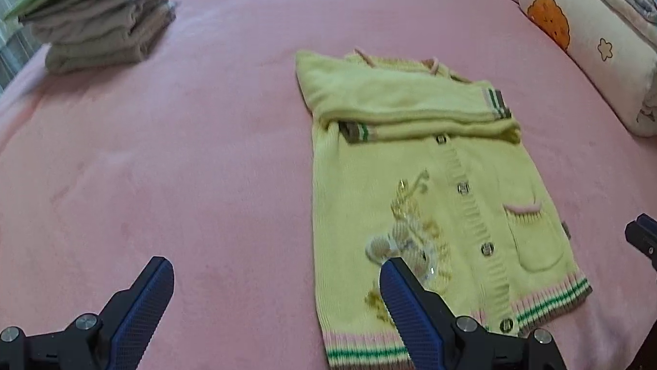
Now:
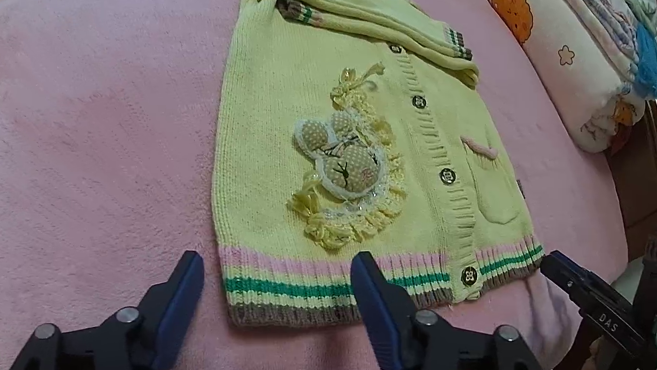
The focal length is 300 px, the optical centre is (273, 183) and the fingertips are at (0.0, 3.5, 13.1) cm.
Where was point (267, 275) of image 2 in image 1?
[352, 346]
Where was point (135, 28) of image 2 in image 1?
[239, 180]
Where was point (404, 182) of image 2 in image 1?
[450, 263]
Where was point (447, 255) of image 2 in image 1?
[486, 312]
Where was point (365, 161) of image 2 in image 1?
[416, 260]
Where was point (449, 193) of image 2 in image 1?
[489, 263]
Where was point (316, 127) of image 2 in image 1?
[380, 242]
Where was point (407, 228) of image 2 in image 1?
[453, 298]
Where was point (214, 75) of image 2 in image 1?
[305, 215]
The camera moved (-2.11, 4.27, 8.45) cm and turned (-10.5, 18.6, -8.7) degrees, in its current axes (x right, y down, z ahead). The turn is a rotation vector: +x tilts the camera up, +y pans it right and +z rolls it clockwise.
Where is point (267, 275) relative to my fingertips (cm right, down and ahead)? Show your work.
Match in image 1: (352, 346)
Lens distortion: too large to triangulate
Estimated depth: about 12.7 cm
Right of the camera: about -0.3 cm
Down from the camera: about 4.1 cm
From the fingertips = (right, down, depth) - fingertips = (-0.3, 4.1, 12.7) - (0.0, 3.5, 13.1) = (-0.3, 0.6, -0.4) cm
Between the fingers? yes
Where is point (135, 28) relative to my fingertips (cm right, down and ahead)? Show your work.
Match in image 1: (239, 180)
Lens distortion: too large to triangulate
Estimated depth: about 17.2 cm
Right of the camera: about -9.6 cm
Down from the camera: about -10.7 cm
From the fingertips = (right, down, depth) - fingertips = (-9.6, -10.7, 17.2) - (0.0, 3.5, 13.1) = (-9.6, -14.2, 4.1) cm
Between the fingers? no
